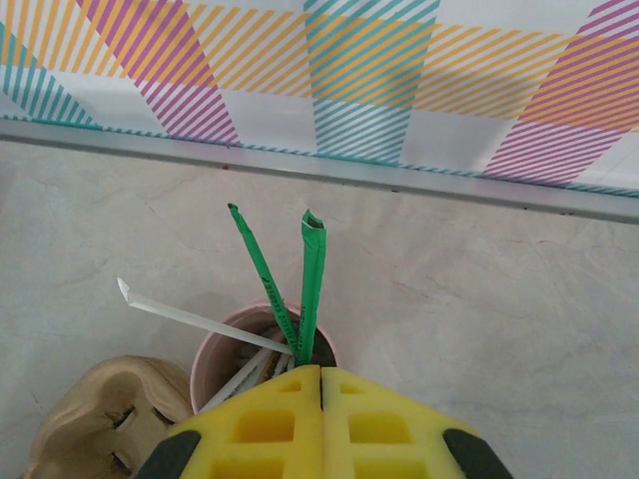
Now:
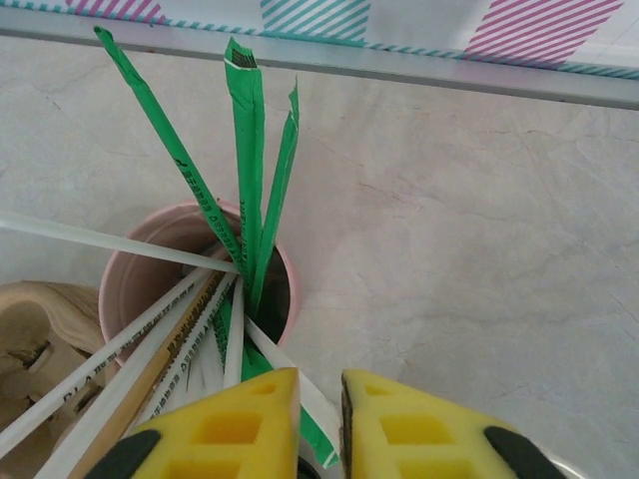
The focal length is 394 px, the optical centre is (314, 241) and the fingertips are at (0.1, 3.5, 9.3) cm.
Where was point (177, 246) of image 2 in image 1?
[248, 330]
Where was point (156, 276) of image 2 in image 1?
[228, 355]
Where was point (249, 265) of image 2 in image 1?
[303, 352]
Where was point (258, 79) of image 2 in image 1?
[323, 234]
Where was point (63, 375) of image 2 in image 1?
[143, 436]
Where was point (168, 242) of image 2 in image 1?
[240, 329]
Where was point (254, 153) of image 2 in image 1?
[315, 277]
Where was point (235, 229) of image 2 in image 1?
[295, 323]
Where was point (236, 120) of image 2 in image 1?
[305, 254]
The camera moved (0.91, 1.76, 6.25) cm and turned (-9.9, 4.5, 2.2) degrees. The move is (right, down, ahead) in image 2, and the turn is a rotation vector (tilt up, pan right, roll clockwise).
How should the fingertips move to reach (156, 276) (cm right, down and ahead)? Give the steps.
Same point in image 1: (228, 355)
Lens distortion: small
With the camera's turn undone = (228, 355) rotated by (9.9, -4.5, -2.2) degrees = (202, 289)
Shift in x = 202 - 156 = 46 px
Pixels from centre = 202 - 314 = -112 px
Depth = (focal length * move right - pixels from centre * move ahead) / shift = (394 * 0.91 - (-112) * 6.25) / 46 = (358.54 - (-700)) / 46 = 1058.54 / 46 = 23.0 cm
Right of the camera = (x - centre x) * depth / focal length = (156 - 314) * 23.0 / 394 = -9.2 cm
Down from the camera = (y - centre y) * depth / focal length = (276 - 241) * 23.0 / 394 = 2.0 cm
From the fingertips = (right, down, depth) - fingertips = (-9.2, 2.0, 23.0) - (0.1, 3.5, 9.3) = (-9.3, -1.5, 13.7) cm
Between the fingers? no
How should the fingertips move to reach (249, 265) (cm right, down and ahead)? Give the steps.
Same point in image 1: (303, 352)
Lens distortion: small
With the camera's turn undone = (303, 352) rotated by (9.9, -4.5, -2.2) degrees = (276, 283)
Shift in x = 276 - 249 = 27 px
Pixels from centre = 276 - 314 = -38 px
Depth = (focal length * move right - pixels from centre * move ahead) / shift = (394 * 0.91 - (-38) * 6.25) / 27 = (358.54 - (-237.5)) / 27 = 596.04 / 27 = 22.1 cm
Right of the camera = (x - centre x) * depth / focal length = (249 - 314) * 22.1 / 394 = -3.6 cm
Down from the camera = (y - centre y) * depth / focal length = (265 - 241) * 22.1 / 394 = 1.3 cm
From the fingertips = (right, down, depth) - fingertips = (-3.6, 1.3, 22.1) - (0.1, 3.5, 9.3) = (-3.7, -2.2, 12.8) cm
Between the fingers? no
